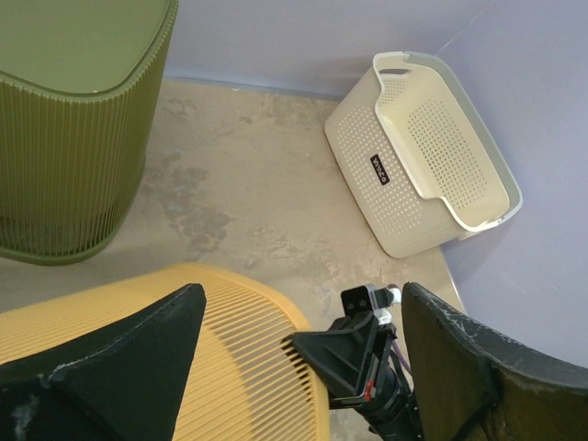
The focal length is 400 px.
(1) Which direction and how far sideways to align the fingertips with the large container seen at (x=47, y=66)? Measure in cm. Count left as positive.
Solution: 18.6
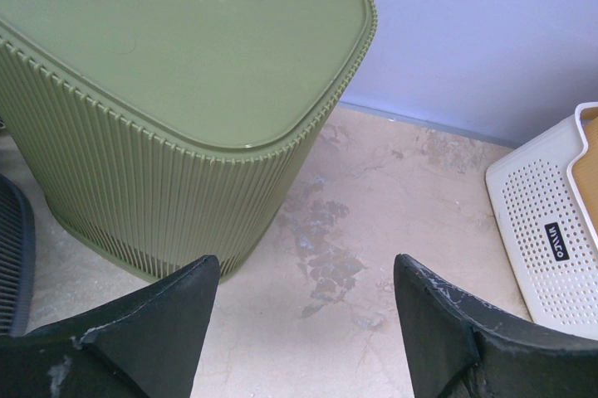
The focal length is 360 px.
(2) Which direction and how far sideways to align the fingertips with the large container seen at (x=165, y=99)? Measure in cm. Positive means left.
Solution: 6.8
